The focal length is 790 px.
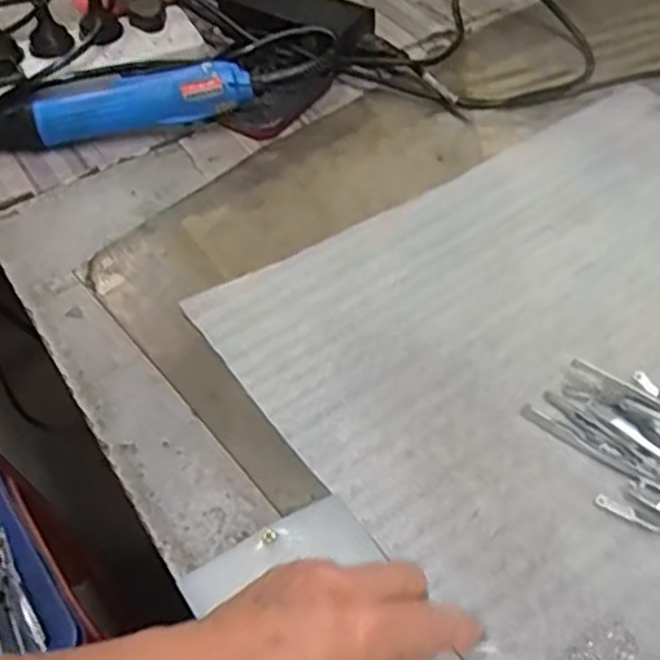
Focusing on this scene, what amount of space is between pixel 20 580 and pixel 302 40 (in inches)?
17.98

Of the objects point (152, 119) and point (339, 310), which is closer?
point (339, 310)

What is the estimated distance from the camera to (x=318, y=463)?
42.9 centimetres

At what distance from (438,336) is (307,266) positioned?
10.2 centimetres

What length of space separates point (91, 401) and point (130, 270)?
0.105 m

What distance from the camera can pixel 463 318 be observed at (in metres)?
0.494

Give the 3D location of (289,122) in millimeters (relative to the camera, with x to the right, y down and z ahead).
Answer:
(-31, -161, 621)

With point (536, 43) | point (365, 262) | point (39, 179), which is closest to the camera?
point (365, 262)

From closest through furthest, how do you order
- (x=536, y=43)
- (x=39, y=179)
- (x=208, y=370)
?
1. (x=208, y=370)
2. (x=39, y=179)
3. (x=536, y=43)

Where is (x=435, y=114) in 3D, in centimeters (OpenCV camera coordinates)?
(8.1, -16.7, 62.3)

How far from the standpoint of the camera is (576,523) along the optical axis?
0.405m

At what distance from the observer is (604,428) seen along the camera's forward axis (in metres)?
0.436

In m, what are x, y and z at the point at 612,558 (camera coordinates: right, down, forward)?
(0.141, 0.113, 0.393)

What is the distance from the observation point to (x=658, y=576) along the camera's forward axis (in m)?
0.386

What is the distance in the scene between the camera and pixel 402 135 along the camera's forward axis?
0.607 meters

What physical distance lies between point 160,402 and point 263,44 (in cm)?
32.7

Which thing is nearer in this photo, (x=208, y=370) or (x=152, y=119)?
(x=208, y=370)

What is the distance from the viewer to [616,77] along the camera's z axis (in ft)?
2.083

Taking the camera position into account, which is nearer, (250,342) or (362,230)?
(250,342)

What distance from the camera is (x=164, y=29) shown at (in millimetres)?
653

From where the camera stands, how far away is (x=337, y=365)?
0.474 meters

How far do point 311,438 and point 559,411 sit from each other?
0.460ft

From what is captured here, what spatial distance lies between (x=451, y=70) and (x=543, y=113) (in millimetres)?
85
